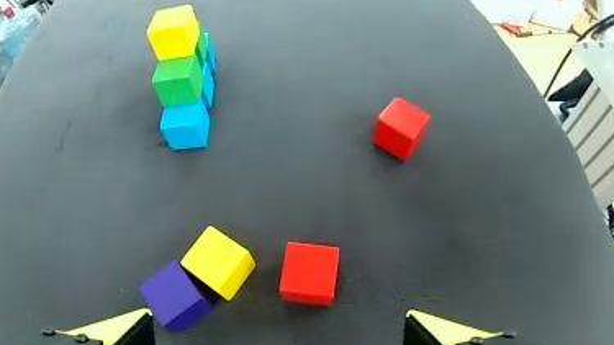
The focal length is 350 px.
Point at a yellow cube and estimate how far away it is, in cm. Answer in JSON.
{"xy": [220, 264], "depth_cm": 19.5}
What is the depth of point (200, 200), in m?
0.251
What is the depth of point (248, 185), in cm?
25.3
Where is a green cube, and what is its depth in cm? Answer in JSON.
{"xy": [180, 76], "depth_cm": 23.5}
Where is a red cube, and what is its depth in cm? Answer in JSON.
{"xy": [311, 265], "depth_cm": 19.0}
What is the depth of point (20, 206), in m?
0.268
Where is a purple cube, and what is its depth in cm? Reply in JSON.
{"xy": [172, 296], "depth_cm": 18.8}
